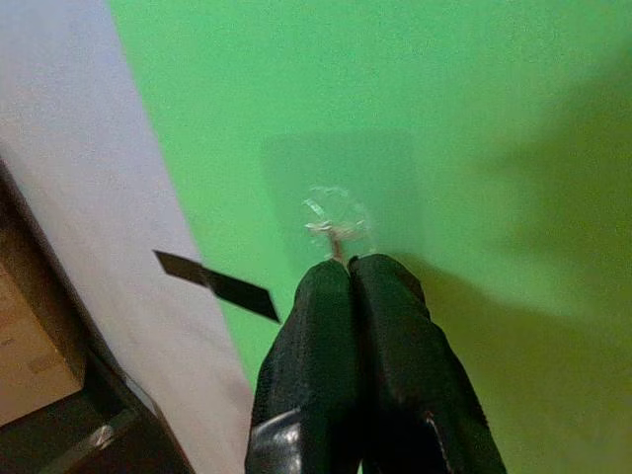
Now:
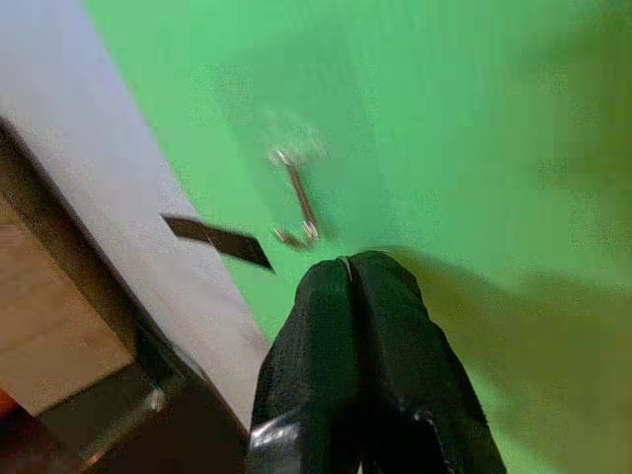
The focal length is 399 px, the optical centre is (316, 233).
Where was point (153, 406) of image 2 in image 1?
[99, 442]
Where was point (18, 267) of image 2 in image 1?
out of view
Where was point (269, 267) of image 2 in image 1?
[274, 317]
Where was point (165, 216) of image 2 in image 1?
[157, 251]
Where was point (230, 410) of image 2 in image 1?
[183, 454]
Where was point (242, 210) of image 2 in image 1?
[257, 262]
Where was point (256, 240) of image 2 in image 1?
[266, 291]
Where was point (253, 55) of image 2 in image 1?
[310, 133]
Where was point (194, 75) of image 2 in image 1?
[236, 135]
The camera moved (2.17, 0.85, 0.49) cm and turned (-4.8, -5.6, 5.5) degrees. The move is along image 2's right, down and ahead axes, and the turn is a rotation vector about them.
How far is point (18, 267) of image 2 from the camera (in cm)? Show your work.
Same point in image 1: out of view, so can't triangulate
Depth by eye ≈ 50.2 cm
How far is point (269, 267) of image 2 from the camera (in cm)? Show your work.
Same point in image 1: (274, 317)
Lens distortion: small
Without the rotation = (274, 317) rotated by (4.8, 5.6, -5.5) degrees = (320, 284)
Shift in x = 320 - 269 = 51 px
Pixels from centre = 320 - 316 = 4 px
Depth = (focal length · move right - pixels from centre · move ahead) / shift = (399 · 2.17 - 4 · 0.49) / 51 = (865.83 - 1.96) / 51 = 863.87 / 51 = 16.9 cm
